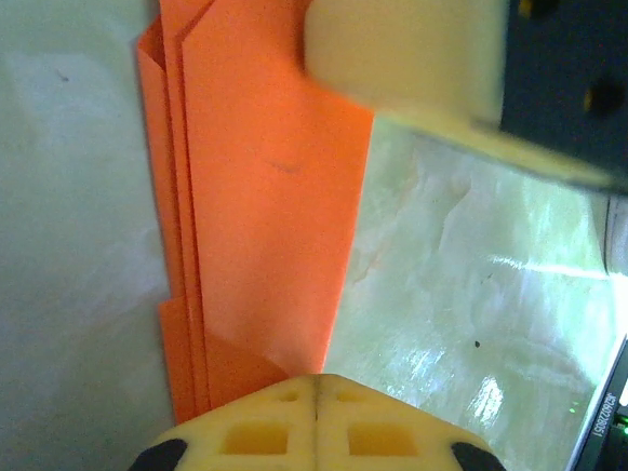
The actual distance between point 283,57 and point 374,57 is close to 2 centimeters.
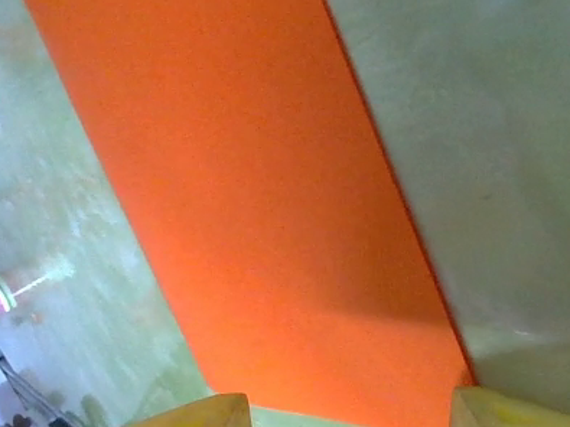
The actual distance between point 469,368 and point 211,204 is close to 7 centimeters.
